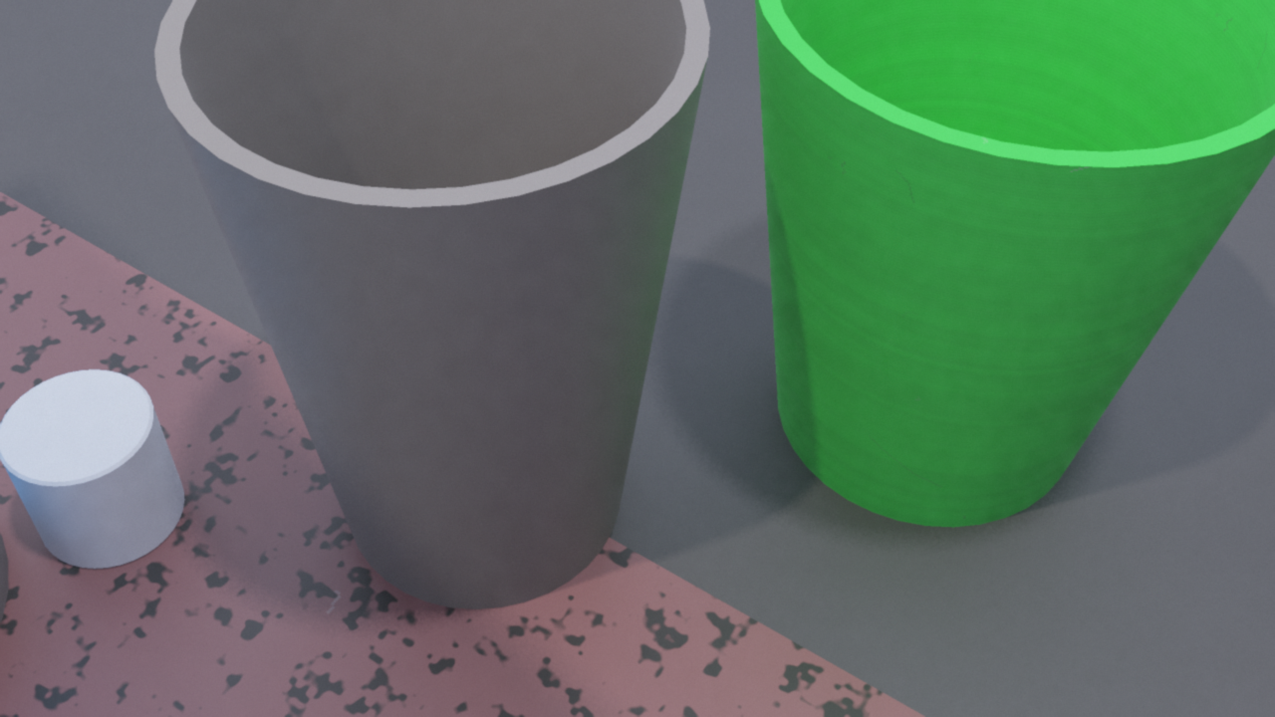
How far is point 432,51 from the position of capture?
0.214 m

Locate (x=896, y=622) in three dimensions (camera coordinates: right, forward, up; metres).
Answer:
(0.044, 0.235, -0.045)

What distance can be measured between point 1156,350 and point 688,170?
0.107 meters

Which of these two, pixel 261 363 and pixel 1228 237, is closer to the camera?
pixel 261 363

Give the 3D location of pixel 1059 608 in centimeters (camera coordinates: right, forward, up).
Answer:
(7.2, 23.8, -4.3)

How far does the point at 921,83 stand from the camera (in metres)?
0.250

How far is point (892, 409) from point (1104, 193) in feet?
0.193

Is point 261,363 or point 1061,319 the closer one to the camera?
point 1061,319

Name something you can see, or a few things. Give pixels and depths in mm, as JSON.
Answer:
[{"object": "cylinder", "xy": [93, 468], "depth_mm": 222}]

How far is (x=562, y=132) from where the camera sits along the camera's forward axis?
0.722ft

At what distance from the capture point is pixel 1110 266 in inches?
7.45

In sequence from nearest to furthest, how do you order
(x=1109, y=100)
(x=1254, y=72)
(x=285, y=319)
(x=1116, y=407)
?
(x=285, y=319), (x=1254, y=72), (x=1109, y=100), (x=1116, y=407)

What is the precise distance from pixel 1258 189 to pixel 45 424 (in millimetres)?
257

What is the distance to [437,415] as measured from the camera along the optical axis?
0.187 metres

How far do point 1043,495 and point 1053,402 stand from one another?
4.1 centimetres

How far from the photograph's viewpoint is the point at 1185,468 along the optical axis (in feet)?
0.850

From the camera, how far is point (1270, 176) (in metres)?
0.317

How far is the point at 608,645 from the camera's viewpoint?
0.230m
